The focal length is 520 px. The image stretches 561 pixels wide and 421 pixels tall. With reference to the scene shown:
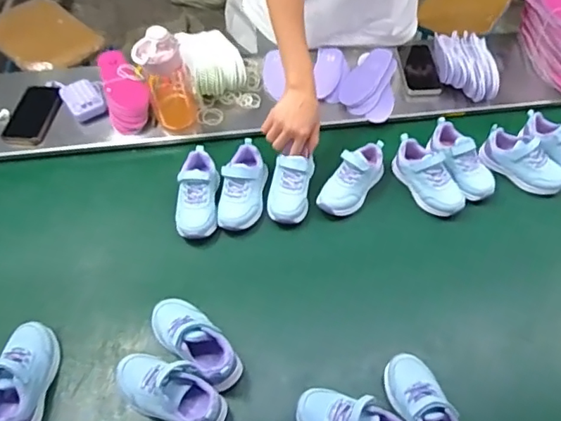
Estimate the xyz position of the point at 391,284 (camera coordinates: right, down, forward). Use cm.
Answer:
(19.4, 12.8, 88.3)

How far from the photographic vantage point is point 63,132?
3.555ft

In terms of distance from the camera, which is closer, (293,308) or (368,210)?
(293,308)

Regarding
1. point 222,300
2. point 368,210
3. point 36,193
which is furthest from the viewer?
point 36,193

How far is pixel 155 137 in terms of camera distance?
106.8cm

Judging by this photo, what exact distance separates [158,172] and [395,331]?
515 mm

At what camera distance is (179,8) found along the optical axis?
2303 mm

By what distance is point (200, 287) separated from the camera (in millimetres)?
881

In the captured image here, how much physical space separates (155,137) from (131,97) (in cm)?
8.8

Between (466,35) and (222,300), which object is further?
(466,35)

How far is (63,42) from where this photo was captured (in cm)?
151.9

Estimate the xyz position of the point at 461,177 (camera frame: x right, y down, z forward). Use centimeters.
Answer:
(33.3, -6.1, 92.2)

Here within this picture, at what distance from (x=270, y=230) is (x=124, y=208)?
0.287 metres

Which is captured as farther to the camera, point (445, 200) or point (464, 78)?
point (464, 78)

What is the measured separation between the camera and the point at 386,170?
0.986 meters

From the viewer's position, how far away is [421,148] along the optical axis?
95.8cm

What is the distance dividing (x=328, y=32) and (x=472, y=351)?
0.697m

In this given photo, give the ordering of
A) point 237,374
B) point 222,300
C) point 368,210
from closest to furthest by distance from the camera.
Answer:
point 237,374, point 222,300, point 368,210

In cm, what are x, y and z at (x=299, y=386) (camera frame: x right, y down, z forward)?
(3.0, 26.1, 77.0)

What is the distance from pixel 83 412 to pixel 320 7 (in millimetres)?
821

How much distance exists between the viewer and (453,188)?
907 millimetres

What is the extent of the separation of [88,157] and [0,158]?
16.1 centimetres

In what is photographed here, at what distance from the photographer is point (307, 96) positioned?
0.899 metres
